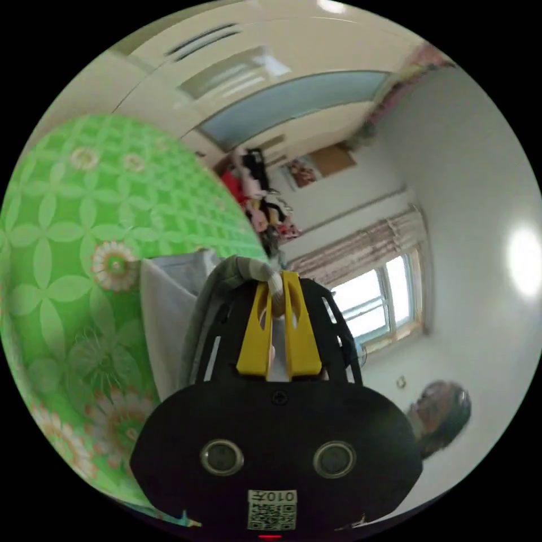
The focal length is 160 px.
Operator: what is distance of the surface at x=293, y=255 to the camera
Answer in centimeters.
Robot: 238.5
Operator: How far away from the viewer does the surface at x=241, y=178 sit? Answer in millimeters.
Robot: 1162
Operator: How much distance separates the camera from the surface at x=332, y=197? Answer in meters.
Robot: 2.123
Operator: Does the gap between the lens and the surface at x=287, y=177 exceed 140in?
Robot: No
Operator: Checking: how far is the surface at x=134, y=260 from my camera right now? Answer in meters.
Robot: 0.225
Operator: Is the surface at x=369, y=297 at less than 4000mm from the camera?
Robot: Yes
